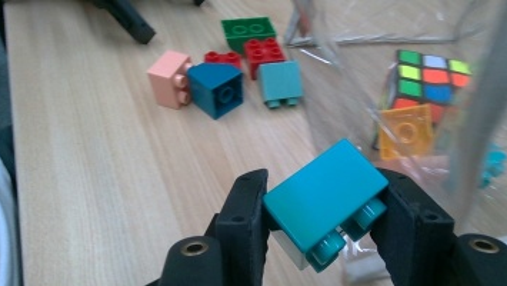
For a vector drawn from the teal toy brick at pixel (x=322, y=196) to the orange brick at pixel (x=404, y=130) in image coordinates, does its horizontal component point right or left? Return JSON.
=> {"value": "right"}
If a vertical line swept across the image from right to left, which would it hit last: the orange brick at pixel (x=404, y=130) or the teal toy brick at pixel (x=322, y=196)? Return JSON.
=> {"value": "the teal toy brick"}
A robot ignoring depth compares the image sizes of the orange brick at pixel (x=404, y=130) and the teal toy brick at pixel (x=322, y=196). Would it underestimate or overestimate the true size of the orange brick at pixel (x=404, y=130) relative to the teal toy brick at pixel (x=322, y=196)? Return JSON.
=> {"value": "underestimate"}
If this photo were flipped upside down, would the orange brick at pixel (x=404, y=130) appear above the teal toy brick at pixel (x=322, y=196)? Return JSON.
=> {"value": "no"}
